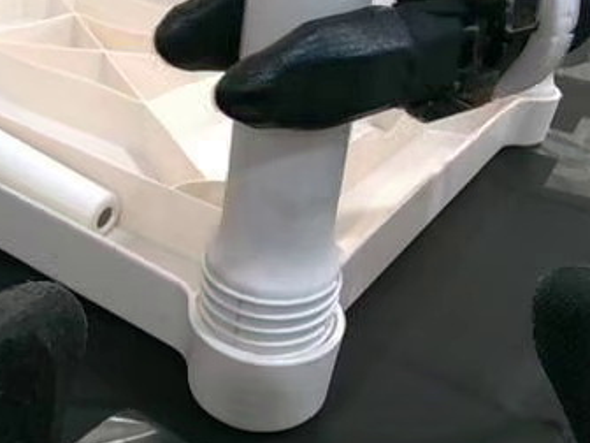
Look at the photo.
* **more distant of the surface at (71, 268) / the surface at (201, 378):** The surface at (71, 268).
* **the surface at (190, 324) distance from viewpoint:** 0.267 m.
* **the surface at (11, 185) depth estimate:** 0.325 m.
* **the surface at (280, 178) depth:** 0.230 m.
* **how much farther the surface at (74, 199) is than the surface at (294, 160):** 0.093 m.
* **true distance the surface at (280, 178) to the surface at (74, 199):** 0.130 m.
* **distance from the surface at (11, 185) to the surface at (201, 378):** 0.135 m.
